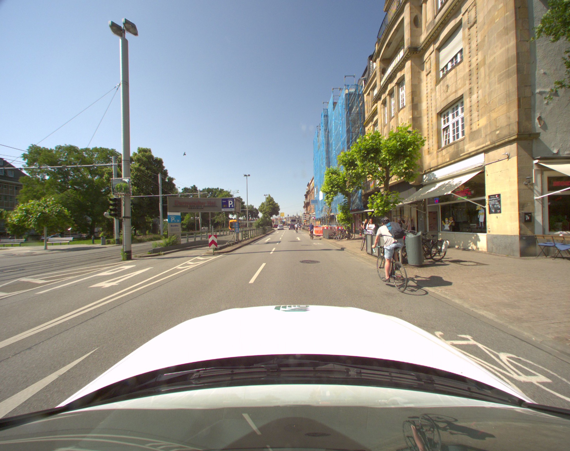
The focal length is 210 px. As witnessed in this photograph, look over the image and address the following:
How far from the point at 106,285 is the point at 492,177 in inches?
558

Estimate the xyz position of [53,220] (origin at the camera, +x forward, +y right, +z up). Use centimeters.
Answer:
(2017, -2226, 37)

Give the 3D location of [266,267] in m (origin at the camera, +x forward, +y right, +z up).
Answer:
(7.84, -0.83, -1.56)

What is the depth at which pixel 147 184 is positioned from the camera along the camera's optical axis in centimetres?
3348

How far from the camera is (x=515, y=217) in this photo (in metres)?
7.75

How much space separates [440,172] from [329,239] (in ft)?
34.2

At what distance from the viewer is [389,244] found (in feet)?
16.5

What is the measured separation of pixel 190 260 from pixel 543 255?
14175mm

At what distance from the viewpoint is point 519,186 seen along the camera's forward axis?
7.68 meters

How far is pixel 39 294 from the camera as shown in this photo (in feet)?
18.7

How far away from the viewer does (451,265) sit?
6760mm

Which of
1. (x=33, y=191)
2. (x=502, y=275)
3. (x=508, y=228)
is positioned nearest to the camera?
(x=502, y=275)

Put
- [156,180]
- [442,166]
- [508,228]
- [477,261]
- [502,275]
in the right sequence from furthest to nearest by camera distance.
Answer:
[156,180], [442,166], [508,228], [477,261], [502,275]

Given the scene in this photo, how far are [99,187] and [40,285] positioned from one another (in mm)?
45520

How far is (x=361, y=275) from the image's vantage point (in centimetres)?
643

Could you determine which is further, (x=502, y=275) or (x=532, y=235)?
(x=532, y=235)

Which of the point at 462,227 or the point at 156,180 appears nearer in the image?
the point at 462,227

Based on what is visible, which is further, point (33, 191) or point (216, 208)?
point (33, 191)

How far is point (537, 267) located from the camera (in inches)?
233

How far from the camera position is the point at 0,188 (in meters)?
56.7

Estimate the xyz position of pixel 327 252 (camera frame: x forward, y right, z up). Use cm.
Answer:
(1159, 210, -153)

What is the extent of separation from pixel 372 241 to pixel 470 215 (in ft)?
26.7

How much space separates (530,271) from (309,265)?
235 inches
